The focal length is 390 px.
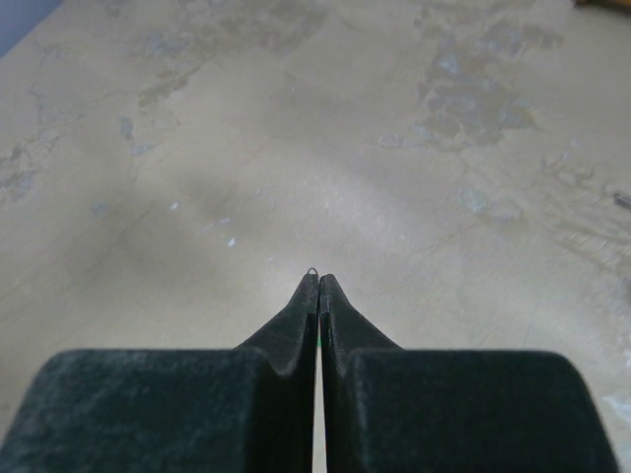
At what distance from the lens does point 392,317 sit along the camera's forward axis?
0.838 ft

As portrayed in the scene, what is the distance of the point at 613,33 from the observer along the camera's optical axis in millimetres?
300

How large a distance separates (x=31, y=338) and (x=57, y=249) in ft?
0.263

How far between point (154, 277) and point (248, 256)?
8.3cm

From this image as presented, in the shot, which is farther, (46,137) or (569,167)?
(46,137)

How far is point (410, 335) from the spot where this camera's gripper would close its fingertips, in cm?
12.3

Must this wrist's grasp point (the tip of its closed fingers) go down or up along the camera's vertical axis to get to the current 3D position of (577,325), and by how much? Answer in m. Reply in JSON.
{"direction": "down", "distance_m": 0.034}

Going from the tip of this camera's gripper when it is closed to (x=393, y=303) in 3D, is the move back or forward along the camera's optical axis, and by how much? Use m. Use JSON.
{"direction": "forward", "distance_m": 0.109}

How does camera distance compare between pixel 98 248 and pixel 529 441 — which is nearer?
pixel 529 441

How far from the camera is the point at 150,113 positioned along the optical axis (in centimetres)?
39.5

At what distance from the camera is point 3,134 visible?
17.49 inches

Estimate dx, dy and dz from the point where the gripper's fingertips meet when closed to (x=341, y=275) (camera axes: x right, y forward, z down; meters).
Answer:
(0.015, 0.126, 0.008)

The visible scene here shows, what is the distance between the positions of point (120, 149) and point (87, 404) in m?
0.411

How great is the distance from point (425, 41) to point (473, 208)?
17.2 centimetres

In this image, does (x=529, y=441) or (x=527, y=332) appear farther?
(x=527, y=332)

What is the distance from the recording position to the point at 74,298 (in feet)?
1.067

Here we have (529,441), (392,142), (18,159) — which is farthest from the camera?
(18,159)

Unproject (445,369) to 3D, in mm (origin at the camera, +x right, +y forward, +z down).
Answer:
(11, 33, 11)

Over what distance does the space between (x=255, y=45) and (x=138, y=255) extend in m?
0.242

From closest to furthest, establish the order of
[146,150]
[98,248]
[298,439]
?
1. [298,439]
2. [98,248]
3. [146,150]

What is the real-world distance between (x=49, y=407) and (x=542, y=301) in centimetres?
26.1

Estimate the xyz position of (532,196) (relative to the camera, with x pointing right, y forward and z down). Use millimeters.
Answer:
(145, 265, -31)

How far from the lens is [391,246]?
0.903 feet

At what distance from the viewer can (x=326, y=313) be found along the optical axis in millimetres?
103

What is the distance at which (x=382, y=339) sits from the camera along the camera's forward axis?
0.085m

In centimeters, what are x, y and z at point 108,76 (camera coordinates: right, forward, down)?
(-24.4, 43.9, -19.0)

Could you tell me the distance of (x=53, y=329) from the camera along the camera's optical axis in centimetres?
31.8
